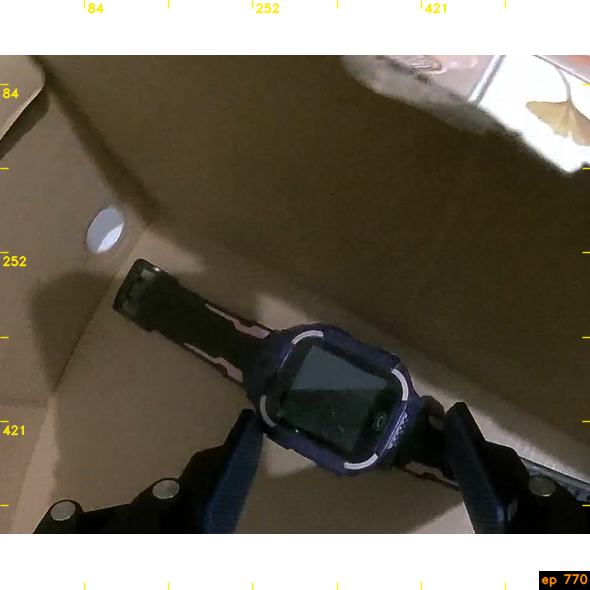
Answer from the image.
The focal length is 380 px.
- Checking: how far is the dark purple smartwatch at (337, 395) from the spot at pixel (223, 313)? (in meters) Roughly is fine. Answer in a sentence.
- The real-world distance between the dark purple smartwatch at (337, 395) and the spot at pixel (223, 313) is approximately 0.05m.
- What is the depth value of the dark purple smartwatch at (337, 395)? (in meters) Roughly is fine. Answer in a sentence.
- The dark purple smartwatch at (337, 395) sits 0.11m from the camera.
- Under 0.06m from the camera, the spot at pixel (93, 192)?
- No
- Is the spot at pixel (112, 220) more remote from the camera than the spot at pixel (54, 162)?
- Yes
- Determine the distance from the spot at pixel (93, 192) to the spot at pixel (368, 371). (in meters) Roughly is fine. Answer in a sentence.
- The spot at pixel (93, 192) and the spot at pixel (368, 371) sit about 0.13m from each other.
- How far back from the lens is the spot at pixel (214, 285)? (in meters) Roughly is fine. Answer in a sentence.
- Relative to the camera, the spot at pixel (214, 285) sits at a depth of 0.15m.
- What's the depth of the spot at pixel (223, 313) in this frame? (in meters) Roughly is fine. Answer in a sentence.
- The camera is separated from the spot at pixel (223, 313) by 0.13m.
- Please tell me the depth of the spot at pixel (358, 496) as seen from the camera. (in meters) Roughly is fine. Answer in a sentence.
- From where the picture was taken, the spot at pixel (358, 496) is about 0.12m away.
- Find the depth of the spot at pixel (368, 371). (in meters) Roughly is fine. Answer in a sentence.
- Along the camera's viewing axis, the spot at pixel (368, 371) is 0.11m out.
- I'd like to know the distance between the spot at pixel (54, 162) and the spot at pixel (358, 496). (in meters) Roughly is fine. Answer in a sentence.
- distance from the spot at pixel (54, 162) to the spot at pixel (358, 496) is roughly 0.16m
